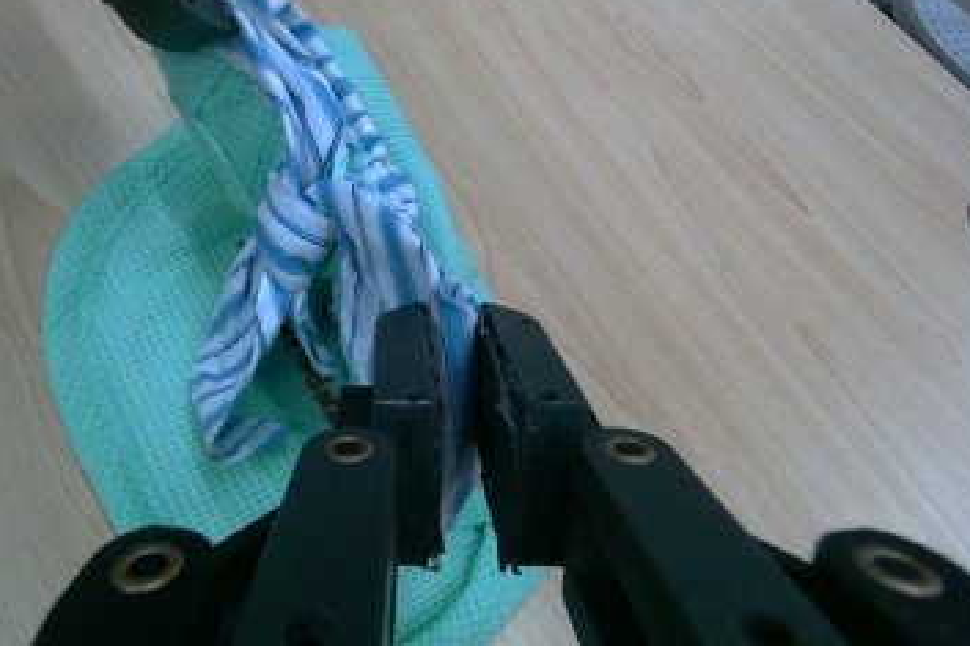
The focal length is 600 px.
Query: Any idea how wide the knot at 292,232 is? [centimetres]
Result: That'd be about 1.5 centimetres.
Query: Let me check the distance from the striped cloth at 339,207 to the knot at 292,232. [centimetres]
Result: It comes to 1.3 centimetres.
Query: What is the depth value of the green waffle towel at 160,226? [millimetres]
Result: The camera is 186 millimetres from the green waffle towel at 160,226.
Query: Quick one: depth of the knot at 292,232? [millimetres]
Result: Depth: 109 millimetres.
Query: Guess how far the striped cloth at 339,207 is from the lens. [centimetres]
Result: Roughly 10.1 centimetres.
